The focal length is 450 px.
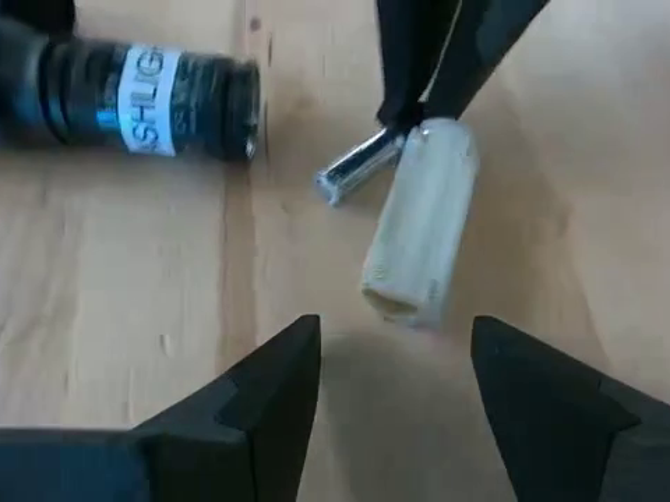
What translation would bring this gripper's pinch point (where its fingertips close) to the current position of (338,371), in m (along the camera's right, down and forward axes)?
(-0.014, 0.010, 0.003)

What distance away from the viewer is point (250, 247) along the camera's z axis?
12.5 centimetres

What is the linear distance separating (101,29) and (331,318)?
4.97 inches

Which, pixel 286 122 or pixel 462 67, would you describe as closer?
pixel 462 67

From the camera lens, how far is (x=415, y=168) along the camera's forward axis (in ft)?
0.387

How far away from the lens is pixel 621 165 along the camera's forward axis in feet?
0.479

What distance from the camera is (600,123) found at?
0.153 metres

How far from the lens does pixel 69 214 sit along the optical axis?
125mm

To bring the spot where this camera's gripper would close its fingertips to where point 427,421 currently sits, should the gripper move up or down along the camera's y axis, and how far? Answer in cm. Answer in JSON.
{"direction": "down", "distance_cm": 2.1}

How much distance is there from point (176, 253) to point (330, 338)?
47 millimetres

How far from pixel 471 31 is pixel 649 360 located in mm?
98

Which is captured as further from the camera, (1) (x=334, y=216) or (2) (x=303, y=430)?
(1) (x=334, y=216)

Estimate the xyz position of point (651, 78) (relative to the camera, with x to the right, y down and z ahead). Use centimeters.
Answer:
(11.9, -6.5, 16.5)

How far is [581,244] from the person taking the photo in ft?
0.433

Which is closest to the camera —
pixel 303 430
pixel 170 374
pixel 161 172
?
pixel 303 430

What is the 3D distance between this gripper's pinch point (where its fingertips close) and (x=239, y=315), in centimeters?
4.0

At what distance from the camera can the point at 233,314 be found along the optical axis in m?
0.116

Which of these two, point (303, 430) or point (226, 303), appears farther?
point (226, 303)

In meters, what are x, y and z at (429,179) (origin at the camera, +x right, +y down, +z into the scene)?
(0.024, -0.018, 0.116)

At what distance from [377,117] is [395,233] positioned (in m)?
0.044

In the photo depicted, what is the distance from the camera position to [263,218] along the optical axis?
129mm

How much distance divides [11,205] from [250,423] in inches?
4.22

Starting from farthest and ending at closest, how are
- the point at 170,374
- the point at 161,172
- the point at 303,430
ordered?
1. the point at 161,172
2. the point at 170,374
3. the point at 303,430

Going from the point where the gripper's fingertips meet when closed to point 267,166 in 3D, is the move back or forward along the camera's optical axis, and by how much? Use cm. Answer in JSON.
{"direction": "forward", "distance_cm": 2.7}

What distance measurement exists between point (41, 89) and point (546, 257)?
0.140 m

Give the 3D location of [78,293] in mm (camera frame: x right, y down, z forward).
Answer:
(-65, 11, 116)

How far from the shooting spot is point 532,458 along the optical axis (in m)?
0.076
